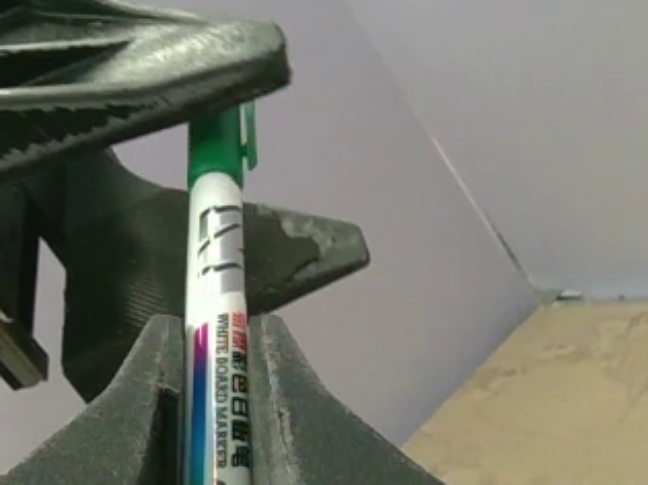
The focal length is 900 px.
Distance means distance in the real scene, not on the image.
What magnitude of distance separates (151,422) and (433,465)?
752mm

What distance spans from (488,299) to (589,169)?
21.0 centimetres

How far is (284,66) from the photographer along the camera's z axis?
16.2cm

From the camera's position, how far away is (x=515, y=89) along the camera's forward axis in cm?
83.7

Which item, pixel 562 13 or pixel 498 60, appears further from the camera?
pixel 498 60

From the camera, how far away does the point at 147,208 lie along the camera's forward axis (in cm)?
23.9

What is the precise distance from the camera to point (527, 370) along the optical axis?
0.869 metres

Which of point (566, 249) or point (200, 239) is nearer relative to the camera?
point (200, 239)

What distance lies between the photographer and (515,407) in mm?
821

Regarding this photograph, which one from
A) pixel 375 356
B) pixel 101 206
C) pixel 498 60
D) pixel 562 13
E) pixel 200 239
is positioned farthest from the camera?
pixel 375 356

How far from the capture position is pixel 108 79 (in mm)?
166

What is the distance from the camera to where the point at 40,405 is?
75.4 cm

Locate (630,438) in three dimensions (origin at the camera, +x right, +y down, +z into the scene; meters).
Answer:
(0.225, 0.146, 0.688)

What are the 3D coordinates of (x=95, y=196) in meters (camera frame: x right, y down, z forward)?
(-0.065, -0.013, 0.248)

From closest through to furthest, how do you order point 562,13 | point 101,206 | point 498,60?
point 101,206 < point 562,13 < point 498,60

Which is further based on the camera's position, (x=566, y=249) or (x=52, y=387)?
(x=566, y=249)

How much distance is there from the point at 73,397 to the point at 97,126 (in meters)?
0.650

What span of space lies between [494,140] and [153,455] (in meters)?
0.846

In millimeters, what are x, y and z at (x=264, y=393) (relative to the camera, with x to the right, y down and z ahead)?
(-8, 20, 116)

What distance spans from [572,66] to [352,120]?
0.239 m

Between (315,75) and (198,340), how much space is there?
805 millimetres

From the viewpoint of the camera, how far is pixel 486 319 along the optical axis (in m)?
0.987

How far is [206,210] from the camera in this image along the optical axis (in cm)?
16.0
